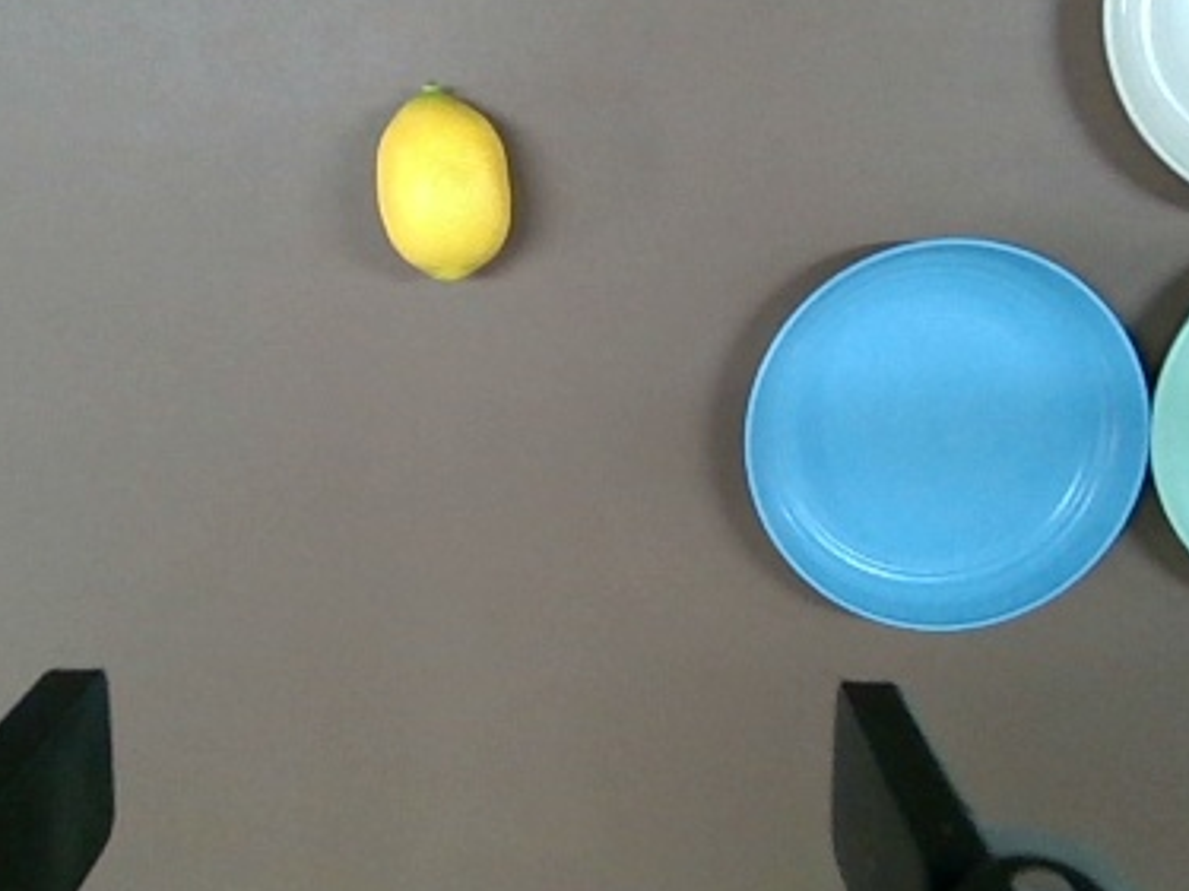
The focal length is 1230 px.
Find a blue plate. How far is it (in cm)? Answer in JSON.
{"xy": [946, 413], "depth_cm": 62.0}
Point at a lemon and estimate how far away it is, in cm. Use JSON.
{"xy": [439, 169], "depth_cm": 55.6}
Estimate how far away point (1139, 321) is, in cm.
61.5
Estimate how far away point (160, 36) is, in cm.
61.3
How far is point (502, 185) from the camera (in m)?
0.572
